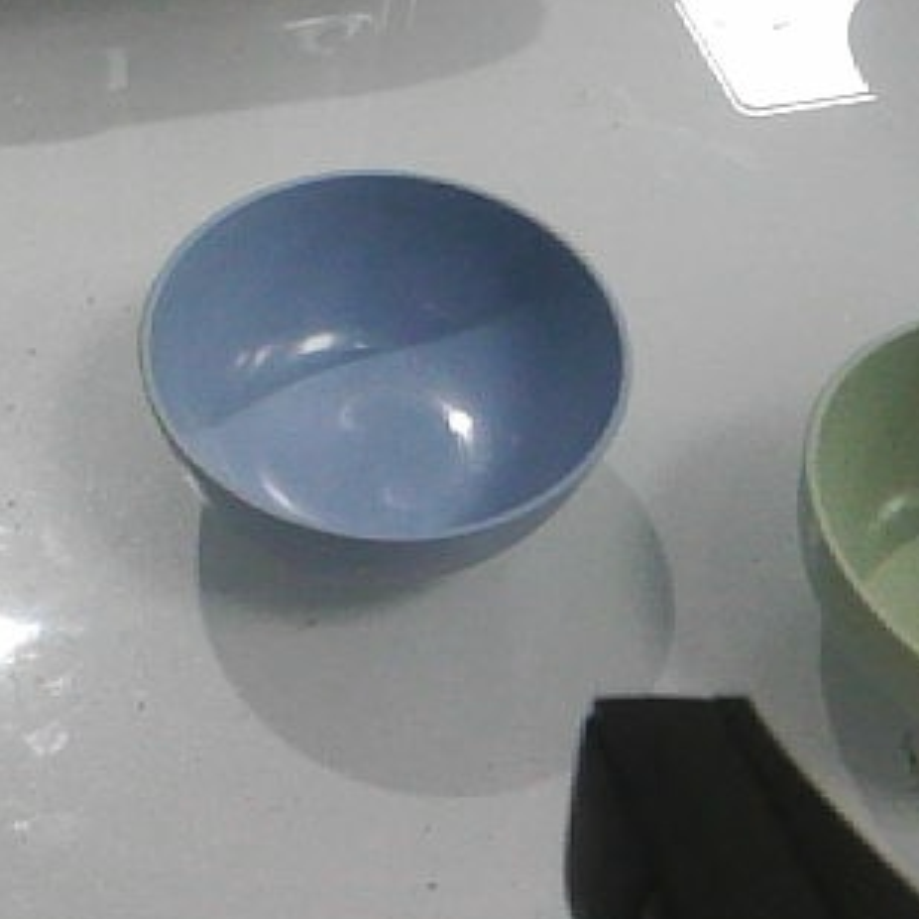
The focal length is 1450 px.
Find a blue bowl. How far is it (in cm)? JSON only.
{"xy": [382, 361], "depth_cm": 45.8}
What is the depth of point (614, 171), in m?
0.523
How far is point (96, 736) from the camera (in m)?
0.387
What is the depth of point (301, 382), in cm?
45.4
